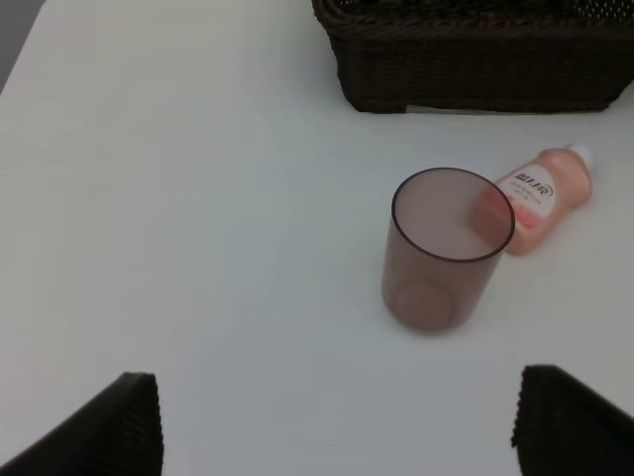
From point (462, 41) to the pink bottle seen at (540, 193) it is 12.9cm.
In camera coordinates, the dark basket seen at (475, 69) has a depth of 47.9cm.
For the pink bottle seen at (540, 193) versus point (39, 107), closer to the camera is the pink bottle seen at (540, 193).
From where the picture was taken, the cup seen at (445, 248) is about 38.4cm away.
